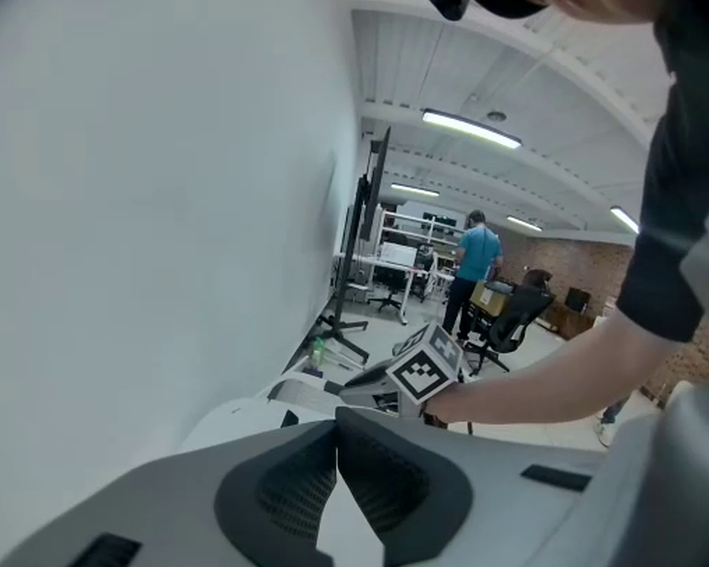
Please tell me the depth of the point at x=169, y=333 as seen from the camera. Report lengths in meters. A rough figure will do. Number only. 0.34
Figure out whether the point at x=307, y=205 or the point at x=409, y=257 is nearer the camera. point at x=307, y=205
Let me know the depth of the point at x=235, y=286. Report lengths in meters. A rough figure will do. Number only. 0.58
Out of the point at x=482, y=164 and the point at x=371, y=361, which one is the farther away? point at x=482, y=164
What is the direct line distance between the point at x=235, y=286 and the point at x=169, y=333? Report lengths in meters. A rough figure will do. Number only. 0.26
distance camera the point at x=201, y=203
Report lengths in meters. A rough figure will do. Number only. 0.38
